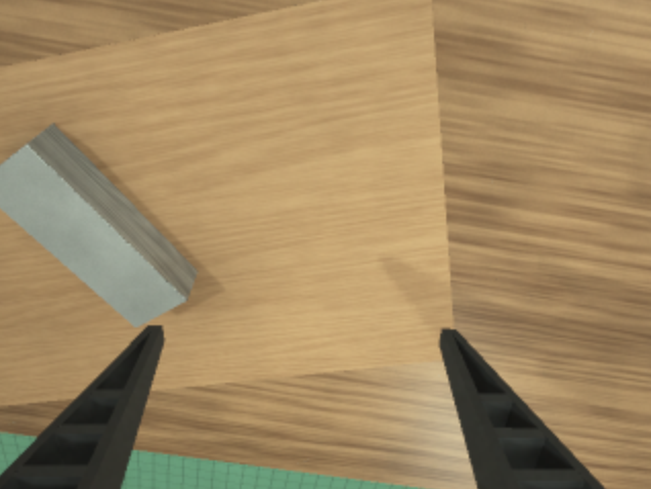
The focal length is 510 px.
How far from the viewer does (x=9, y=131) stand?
22.0cm

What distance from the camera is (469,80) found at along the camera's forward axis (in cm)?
20.5

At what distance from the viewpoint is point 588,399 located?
1.032 ft

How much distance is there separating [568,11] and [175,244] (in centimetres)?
19.7

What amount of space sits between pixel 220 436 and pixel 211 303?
0.386 feet

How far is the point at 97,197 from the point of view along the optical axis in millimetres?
220

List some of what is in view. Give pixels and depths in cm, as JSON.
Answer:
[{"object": "block", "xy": [91, 228], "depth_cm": 22.1}]

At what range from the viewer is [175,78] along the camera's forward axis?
206mm

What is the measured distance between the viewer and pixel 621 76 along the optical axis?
204 millimetres

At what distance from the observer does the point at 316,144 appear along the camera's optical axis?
222 millimetres

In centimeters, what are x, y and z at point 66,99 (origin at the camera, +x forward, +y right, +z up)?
(21.1, -11.0, 6.2)

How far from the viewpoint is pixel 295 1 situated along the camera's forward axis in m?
0.189

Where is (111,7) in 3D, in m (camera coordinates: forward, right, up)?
(0.190, -0.082, 0.091)
